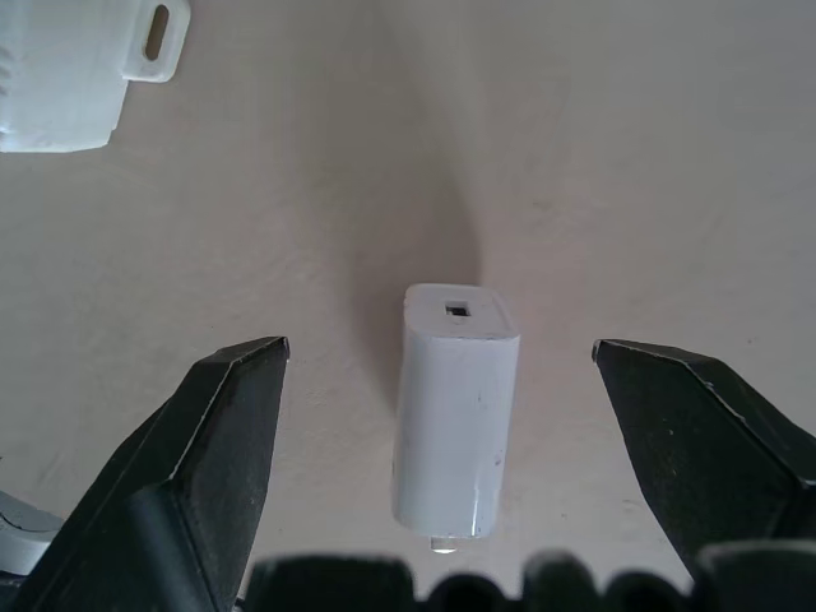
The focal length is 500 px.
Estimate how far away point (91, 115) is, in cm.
11.5
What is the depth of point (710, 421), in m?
0.070
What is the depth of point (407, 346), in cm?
10.9
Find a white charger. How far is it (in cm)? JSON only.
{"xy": [457, 407], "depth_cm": 10.8}
